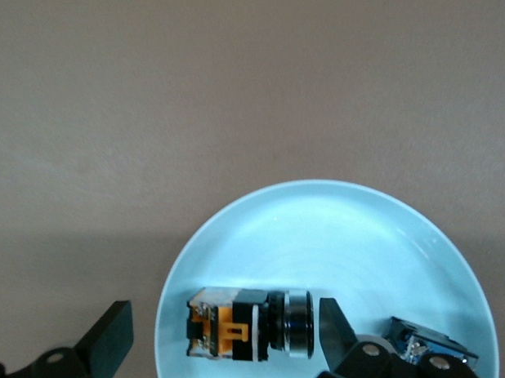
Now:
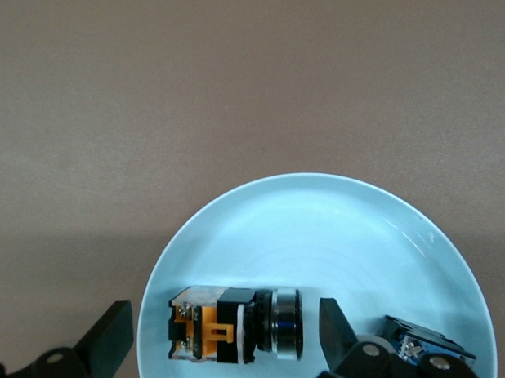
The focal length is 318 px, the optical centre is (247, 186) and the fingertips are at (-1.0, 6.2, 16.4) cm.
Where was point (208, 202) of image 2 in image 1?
[223, 208]
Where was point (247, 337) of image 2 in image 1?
[261, 336]
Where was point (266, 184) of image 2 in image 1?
[278, 190]
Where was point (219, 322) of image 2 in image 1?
[234, 321]
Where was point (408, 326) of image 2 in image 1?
[413, 327]
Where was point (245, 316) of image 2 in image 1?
[260, 316]
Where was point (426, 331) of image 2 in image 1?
[430, 331]
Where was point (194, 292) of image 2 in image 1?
[209, 293]
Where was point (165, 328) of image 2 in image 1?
[183, 327]
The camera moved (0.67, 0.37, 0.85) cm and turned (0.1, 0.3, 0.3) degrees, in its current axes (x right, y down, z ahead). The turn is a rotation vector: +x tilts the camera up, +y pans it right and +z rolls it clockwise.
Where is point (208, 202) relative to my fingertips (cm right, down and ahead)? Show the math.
Match in image 1: (223, 208)
Lens distortion: small
With the camera's turn undone = (223, 208) rotated by (-0.1, -0.3, -0.3) degrees = (221, 209)
Parallax in x = 221 - 208 = 13 px
Pixels from centre = 221 - 247 = -26 px
Depth = (focal length * move right - pixels from centre * move ahead) / parallax = (318 * 0.67 - (-26) * 0.85) / 13 = (213.06 - (-22.1)) / 13 = 235.16 / 13 = 18.1 cm
Right of the camera = (x - centre x) * depth / focal length = (208 - 247) * 18.1 / 318 = -2.2 cm
Down from the camera = (y - centre y) * depth / focal length = (202 - 186) * 18.1 / 318 = 0.9 cm
From the fingertips = (right, down, depth) - fingertips = (-2.2, 0.9, 18.1) - (-1.0, 6.2, 16.4) = (-1.2, -5.3, 1.7) cm
Would the fingertips close on that exact spot? no
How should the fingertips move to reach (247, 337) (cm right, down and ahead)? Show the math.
Match in image 1: (261, 336)
Lens distortion: small
With the camera's turn undone = (261, 336) rotated by (-0.1, -0.3, -0.3) degrees = (260, 337)
Parallax in x = 260 - 247 = 13 px
Pixels from centre = 260 - 247 = 13 px
Depth = (focal length * move right - pixels from centre * move ahead) / parallax = (318 * 0.67 - 13 * 0.85) / 13 = (213.06 - 11.05) / 13 = 202.01 / 13 = 15.5 cm
Right of the camera = (x - centre x) * depth / focal length = (247 - 247) * 15.5 / 318 = 0.0 cm
Down from the camera = (y - centre y) * depth / focal length = (337 - 186) * 15.5 / 318 = 7.4 cm
From the fingertips = (right, down, depth) - fingertips = (0.0, 7.4, 15.5) - (-1.0, 6.2, 16.4) = (1.0, 1.2, -0.9) cm
Would the fingertips close on that exact spot? maybe
